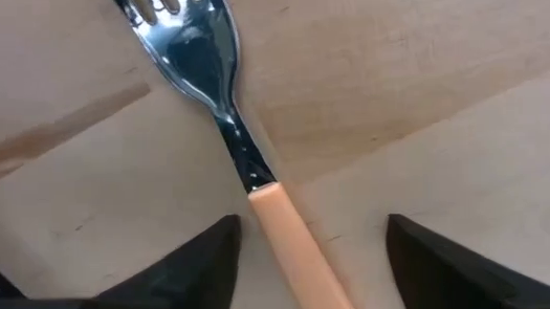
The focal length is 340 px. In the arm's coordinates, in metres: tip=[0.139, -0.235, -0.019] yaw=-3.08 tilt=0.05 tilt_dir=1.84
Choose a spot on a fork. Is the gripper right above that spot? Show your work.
Fork: pixel (253, 180)
Spot straight below the gripper: (316, 223)
Error right in the image ≈ -0.020 m
Error up in the image ≈ 0.017 m
Image right, in the arm's axes = (cos(yaw), sin(yaw)) = (cos(-3.08), sin(-3.08)) = (-0.998, -0.062)
Image up, in the arm's axes = (-sin(yaw), cos(yaw)) = (0.062, -0.998)
Move = error right × image right + error up × image up = -0.020 × (-0.998, -0.062) + 0.017 × (0.062, -0.998) = (0.021, -0.016) m
Target = tip + move = (0.139, -0.235) + (0.021, -0.016) = (0.160, -0.251) m
Distance to move = √(0.021² + (-0.016)²) = 0.026 m
Lined up (within 0.02 m)? 0.026 ≥ 0.02, so no
